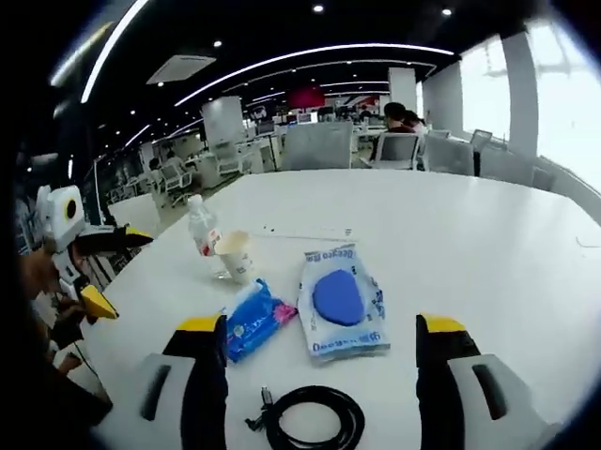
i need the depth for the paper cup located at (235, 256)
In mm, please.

329 mm.

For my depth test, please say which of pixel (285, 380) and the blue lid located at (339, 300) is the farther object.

The blue lid located at (339, 300).

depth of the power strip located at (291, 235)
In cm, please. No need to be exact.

50 cm.

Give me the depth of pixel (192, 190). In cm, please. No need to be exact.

356 cm.

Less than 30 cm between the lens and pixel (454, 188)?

No.

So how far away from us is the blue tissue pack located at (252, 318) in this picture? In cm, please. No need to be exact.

27 cm.

